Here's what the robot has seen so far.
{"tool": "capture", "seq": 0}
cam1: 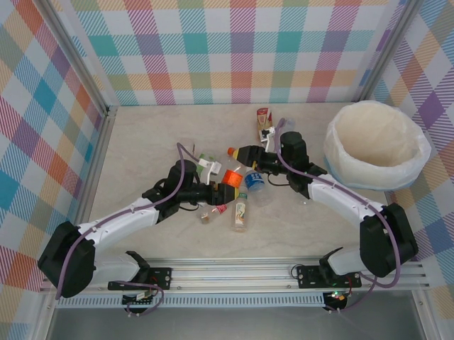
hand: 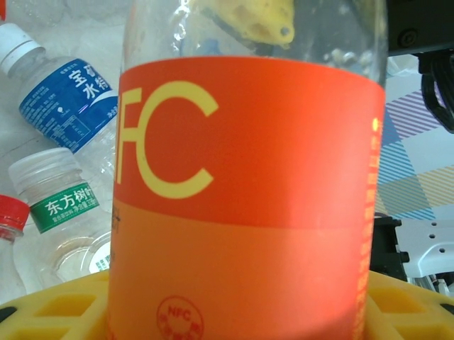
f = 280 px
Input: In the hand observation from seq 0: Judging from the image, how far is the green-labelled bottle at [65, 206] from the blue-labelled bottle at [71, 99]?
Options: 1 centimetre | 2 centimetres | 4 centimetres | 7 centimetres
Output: 7 centimetres
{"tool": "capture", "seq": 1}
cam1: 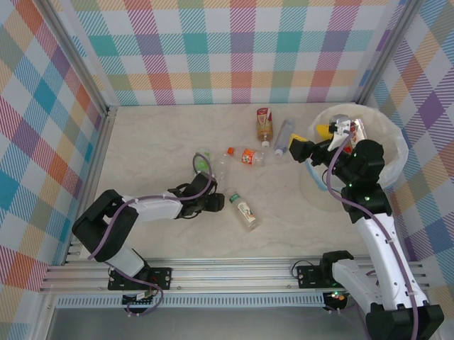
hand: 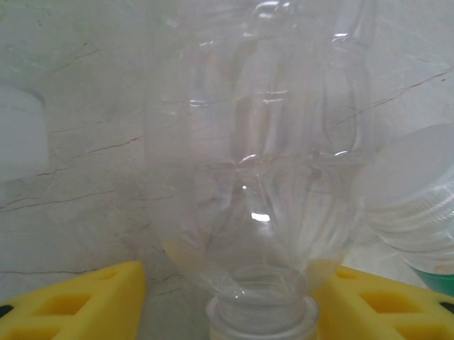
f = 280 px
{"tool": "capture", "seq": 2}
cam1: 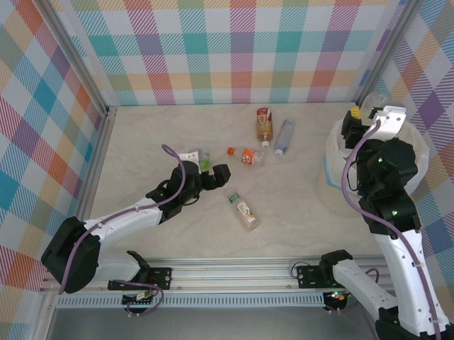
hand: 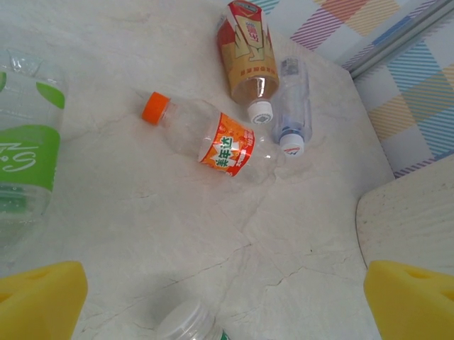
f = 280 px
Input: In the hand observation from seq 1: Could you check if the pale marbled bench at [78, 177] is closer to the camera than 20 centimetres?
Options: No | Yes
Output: Yes
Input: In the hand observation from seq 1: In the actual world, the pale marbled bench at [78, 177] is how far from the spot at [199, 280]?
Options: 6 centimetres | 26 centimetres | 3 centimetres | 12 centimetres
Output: 6 centimetres
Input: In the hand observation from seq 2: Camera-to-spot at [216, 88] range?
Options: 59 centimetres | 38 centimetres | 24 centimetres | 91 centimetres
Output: 38 centimetres
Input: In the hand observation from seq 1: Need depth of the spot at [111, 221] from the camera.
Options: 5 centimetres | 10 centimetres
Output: 10 centimetres
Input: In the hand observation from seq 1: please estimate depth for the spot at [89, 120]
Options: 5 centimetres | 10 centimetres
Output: 10 centimetres
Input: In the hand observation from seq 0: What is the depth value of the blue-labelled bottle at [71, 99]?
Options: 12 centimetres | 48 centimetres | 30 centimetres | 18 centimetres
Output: 18 centimetres
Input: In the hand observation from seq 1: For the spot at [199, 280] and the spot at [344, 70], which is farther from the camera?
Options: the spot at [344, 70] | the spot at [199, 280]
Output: the spot at [344, 70]
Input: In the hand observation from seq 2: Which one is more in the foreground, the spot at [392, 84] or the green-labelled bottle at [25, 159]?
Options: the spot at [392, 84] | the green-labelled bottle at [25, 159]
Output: the green-labelled bottle at [25, 159]
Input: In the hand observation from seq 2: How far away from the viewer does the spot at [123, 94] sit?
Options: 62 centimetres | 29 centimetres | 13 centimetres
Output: 29 centimetres
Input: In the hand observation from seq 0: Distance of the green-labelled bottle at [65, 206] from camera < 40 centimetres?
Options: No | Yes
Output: Yes
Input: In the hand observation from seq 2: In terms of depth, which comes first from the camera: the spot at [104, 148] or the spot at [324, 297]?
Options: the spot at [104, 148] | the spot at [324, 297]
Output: the spot at [104, 148]
